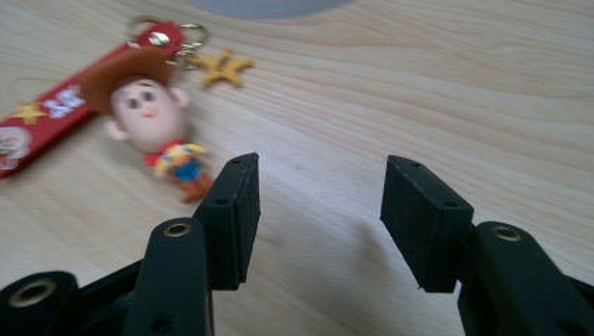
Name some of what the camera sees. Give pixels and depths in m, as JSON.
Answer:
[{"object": "strap", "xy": [53, 111], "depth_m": 0.134}, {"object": "yellow star charm", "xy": [223, 67], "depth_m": 0.162}]

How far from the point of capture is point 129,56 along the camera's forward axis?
12.2 centimetres

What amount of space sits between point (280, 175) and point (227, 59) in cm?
7.8

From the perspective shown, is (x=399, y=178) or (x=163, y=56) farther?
(x=163, y=56)

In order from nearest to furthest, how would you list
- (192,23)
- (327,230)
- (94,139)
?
(327,230) → (94,139) → (192,23)

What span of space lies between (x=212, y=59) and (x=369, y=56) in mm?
85

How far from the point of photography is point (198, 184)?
12.3cm

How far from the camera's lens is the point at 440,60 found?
164mm

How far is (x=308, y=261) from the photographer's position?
11.3 cm

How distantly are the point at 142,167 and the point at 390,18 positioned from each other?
0.533 ft

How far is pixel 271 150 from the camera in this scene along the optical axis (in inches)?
5.43

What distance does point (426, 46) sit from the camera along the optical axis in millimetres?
170

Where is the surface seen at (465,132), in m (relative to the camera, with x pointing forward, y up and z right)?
(0.140, 0.017, 0.079)

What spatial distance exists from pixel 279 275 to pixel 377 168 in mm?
60

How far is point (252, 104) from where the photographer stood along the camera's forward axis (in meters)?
0.152

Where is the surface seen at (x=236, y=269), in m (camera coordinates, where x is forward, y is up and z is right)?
(0.074, -0.025, -0.015)

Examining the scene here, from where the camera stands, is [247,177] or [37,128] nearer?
[247,177]

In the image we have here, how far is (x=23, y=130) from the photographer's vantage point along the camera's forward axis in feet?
0.423
